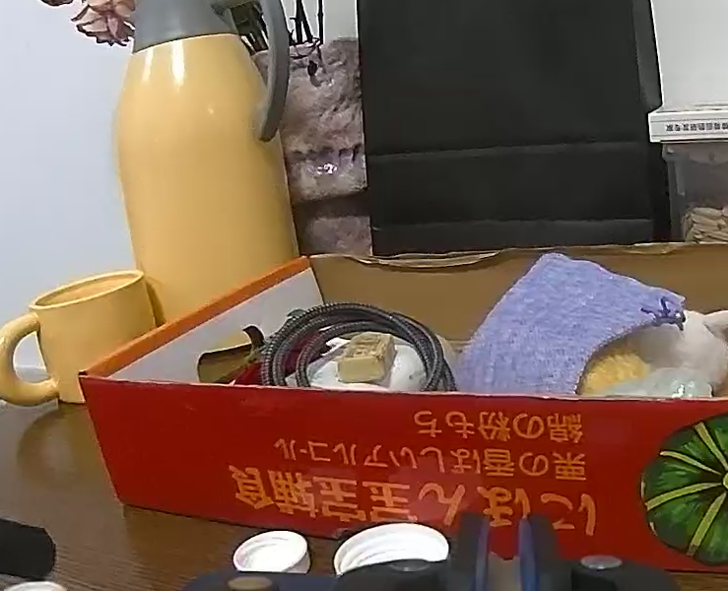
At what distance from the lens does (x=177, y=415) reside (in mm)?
305

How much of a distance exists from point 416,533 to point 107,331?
0.335 meters

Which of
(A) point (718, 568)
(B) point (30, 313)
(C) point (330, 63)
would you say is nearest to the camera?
(A) point (718, 568)

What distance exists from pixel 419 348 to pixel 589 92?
0.934 feet

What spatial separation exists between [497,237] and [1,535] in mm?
463

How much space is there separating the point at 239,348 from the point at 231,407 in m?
0.157

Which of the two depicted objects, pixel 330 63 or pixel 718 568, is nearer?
pixel 718 568

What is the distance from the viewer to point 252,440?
29.0 centimetres

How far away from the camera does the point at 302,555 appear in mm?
270

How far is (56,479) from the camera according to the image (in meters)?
0.400

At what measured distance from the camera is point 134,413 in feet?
1.045

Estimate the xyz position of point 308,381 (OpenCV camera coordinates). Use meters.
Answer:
(-0.027, 0.041, 0.355)

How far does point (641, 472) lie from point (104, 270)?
906 mm

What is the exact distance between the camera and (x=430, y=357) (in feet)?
1.170

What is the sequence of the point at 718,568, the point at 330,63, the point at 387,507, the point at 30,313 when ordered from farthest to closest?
the point at 330,63 → the point at 30,313 → the point at 387,507 → the point at 718,568

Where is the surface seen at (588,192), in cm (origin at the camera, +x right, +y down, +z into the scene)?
(17.1, -8.1, 54.7)

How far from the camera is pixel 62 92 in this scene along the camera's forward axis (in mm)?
971

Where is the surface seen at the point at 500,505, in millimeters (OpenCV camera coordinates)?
(47, 74, 249)

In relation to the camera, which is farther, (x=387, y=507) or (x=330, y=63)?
(x=330, y=63)

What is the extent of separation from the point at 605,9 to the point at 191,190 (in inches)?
13.43

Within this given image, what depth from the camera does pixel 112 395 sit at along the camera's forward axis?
0.323 m

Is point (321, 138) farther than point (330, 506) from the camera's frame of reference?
Yes

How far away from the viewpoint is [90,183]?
0.979 m
